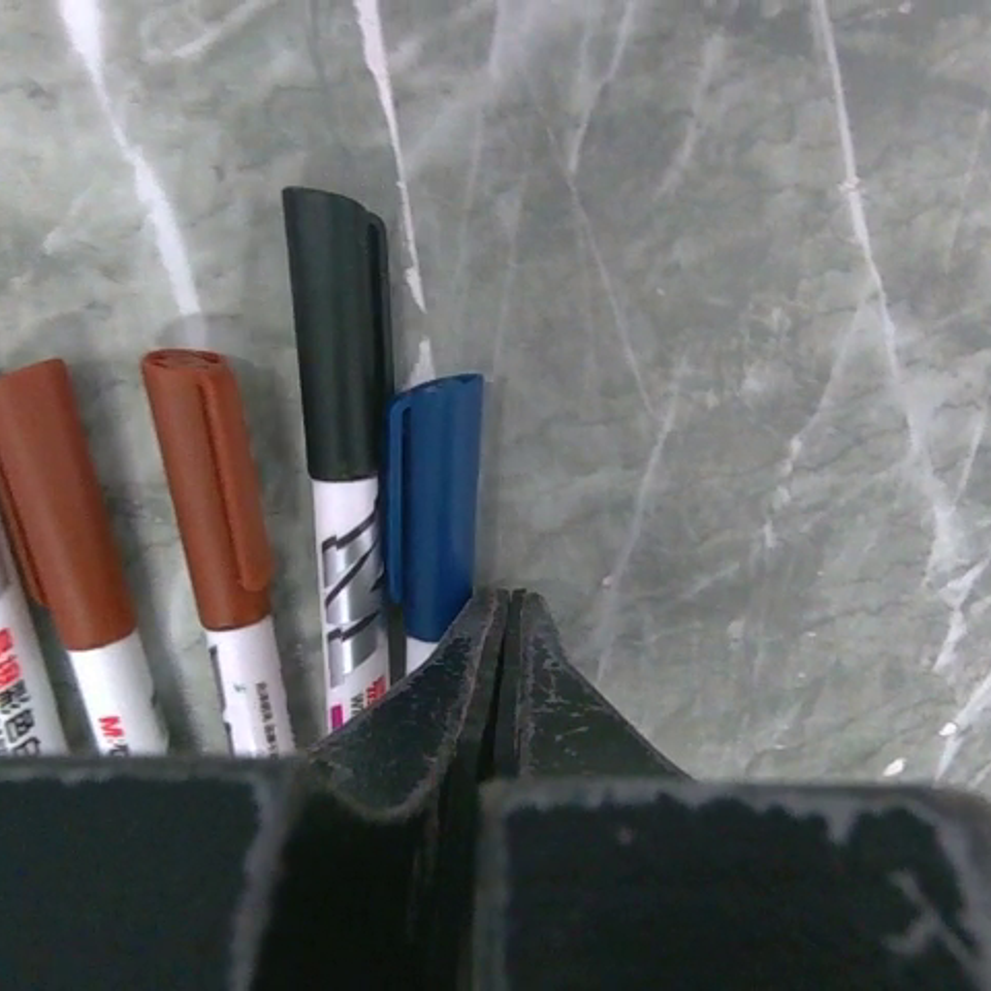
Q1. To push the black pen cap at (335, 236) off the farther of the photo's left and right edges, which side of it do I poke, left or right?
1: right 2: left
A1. 2

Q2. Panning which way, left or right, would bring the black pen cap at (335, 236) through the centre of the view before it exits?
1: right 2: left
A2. 2

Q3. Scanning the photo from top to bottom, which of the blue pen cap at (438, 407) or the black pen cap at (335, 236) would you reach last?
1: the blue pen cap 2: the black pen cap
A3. 1

